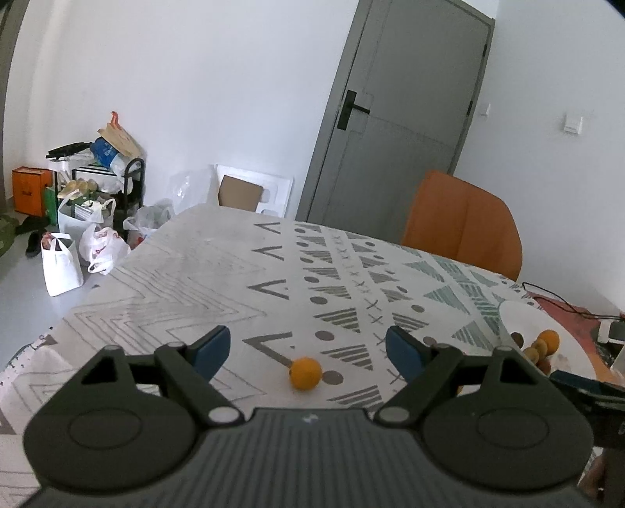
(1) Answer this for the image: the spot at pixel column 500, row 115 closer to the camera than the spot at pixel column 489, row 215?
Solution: No
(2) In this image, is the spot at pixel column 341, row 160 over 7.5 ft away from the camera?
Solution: No
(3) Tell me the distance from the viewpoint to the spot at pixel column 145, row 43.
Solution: 3.8 ft
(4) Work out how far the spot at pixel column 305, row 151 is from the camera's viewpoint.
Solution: 5.2 ft
